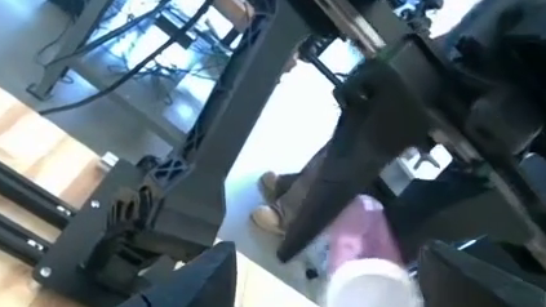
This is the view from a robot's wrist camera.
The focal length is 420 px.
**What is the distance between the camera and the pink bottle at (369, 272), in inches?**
Roughly 4.2 inches

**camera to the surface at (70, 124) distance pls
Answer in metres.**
Roughly 1.716 metres

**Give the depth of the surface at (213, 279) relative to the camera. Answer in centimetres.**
Roughly 8.2 centimetres

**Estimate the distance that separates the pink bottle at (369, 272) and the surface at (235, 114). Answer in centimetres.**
Roughly 27.2 centimetres

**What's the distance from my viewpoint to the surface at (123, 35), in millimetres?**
Roughly 2222 millimetres

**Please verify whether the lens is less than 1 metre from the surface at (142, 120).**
No

